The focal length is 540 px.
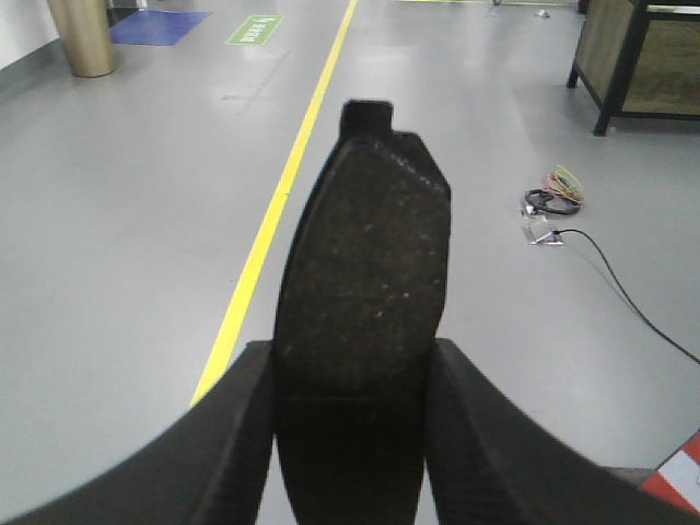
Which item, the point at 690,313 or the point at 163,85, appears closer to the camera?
the point at 690,313

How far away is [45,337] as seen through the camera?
1.496m

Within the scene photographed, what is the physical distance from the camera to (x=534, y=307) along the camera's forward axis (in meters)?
1.618

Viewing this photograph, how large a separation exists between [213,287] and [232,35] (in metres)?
2.600

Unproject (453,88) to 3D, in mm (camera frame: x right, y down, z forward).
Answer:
(577, -876, 3009)

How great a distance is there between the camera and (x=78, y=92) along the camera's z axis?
2.883m

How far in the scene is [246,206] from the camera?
203.1 cm

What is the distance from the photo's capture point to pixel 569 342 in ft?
4.950

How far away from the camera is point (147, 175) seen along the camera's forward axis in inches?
86.80

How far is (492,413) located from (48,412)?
1471 mm

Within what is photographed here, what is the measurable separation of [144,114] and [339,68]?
117.6 centimetres

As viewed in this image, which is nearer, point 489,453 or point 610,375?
point 489,453

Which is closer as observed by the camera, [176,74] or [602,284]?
[602,284]

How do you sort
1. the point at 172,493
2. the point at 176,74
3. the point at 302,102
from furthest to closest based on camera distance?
the point at 176,74, the point at 302,102, the point at 172,493

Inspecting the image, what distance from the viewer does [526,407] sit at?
1.332 meters

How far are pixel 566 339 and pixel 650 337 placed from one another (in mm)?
242

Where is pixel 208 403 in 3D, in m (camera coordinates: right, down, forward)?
(-0.025, 0.028, 0.095)

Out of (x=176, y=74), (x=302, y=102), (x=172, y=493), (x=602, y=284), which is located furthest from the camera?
(x=176, y=74)

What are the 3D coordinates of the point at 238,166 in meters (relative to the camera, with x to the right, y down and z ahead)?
(-0.464, -0.331, 2.271)

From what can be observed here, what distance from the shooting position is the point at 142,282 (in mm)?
1678

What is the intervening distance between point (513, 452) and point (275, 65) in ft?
11.165

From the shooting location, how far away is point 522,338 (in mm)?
1517

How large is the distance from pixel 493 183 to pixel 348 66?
146.8cm
